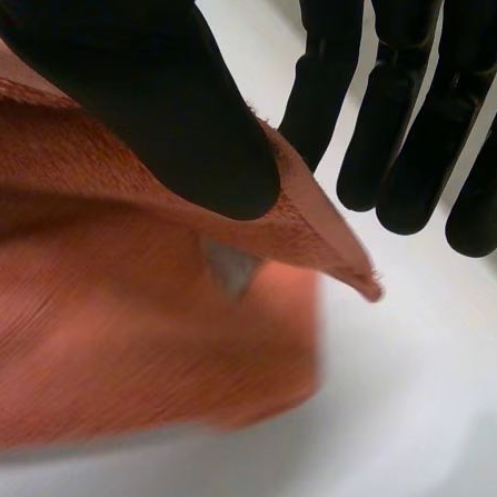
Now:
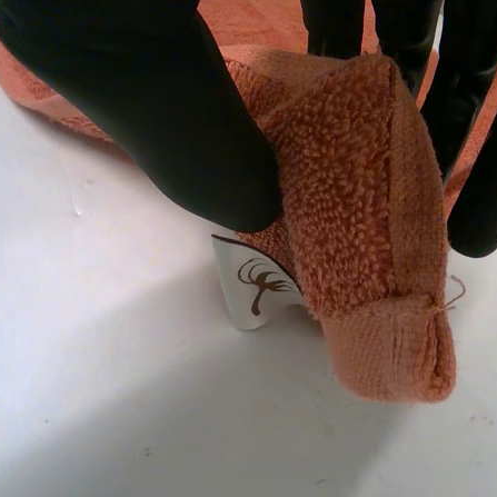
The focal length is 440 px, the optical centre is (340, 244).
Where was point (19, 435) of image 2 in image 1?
out of view
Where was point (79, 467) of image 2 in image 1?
out of view
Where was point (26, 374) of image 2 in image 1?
out of view
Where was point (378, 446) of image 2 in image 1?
out of view
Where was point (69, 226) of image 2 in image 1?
out of view
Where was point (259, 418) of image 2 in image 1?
out of view
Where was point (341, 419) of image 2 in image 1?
out of view
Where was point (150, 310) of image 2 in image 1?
out of view
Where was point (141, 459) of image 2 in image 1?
out of view
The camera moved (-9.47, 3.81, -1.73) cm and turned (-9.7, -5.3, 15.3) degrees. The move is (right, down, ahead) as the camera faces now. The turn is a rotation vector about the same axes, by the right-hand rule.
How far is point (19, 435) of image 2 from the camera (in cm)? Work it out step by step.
Match in image 1: out of view, so can't triangulate
Estimated depth ≈ 10.7 cm
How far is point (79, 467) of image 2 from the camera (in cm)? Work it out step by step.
Match in image 1: out of view, so can't triangulate
Estimated depth ≈ 10.7 cm
